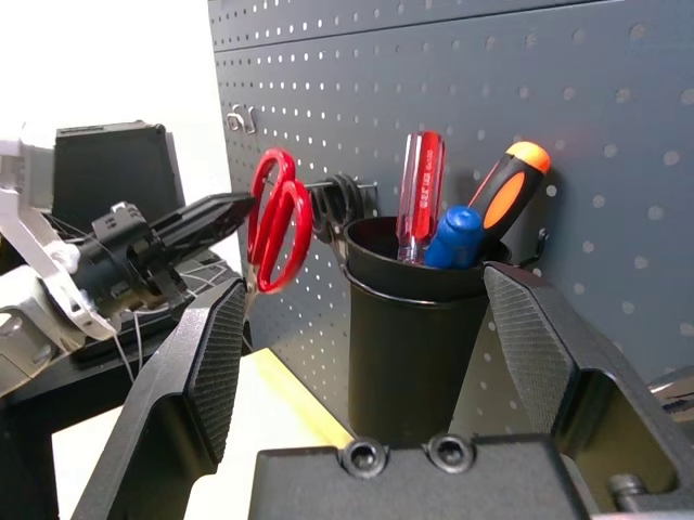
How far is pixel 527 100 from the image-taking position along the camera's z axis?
0.209 metres

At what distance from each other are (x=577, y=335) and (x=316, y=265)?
37.3cm

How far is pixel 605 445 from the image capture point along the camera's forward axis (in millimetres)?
78

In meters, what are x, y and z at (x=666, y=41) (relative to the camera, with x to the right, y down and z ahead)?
(0.122, -0.082, 0.159)

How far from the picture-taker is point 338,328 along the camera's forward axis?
446 millimetres

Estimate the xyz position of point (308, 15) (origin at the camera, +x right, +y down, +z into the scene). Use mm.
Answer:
(-26, -199, 343)

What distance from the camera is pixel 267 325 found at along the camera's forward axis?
61.5 centimetres

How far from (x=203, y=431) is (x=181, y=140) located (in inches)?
52.08

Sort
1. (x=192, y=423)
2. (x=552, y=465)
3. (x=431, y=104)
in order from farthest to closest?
(x=431, y=104), (x=192, y=423), (x=552, y=465)

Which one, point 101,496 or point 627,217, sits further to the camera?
point 627,217

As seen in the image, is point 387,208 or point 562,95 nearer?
point 562,95

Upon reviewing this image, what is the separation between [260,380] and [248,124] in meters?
0.340

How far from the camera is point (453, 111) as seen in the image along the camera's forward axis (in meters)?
0.248

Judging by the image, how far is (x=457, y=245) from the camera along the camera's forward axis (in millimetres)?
168

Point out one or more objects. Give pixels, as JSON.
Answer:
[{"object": "cup", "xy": [412, 326]}]

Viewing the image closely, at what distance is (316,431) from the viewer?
1.667ft

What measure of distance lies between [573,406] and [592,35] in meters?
0.167

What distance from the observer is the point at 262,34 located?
0.411m
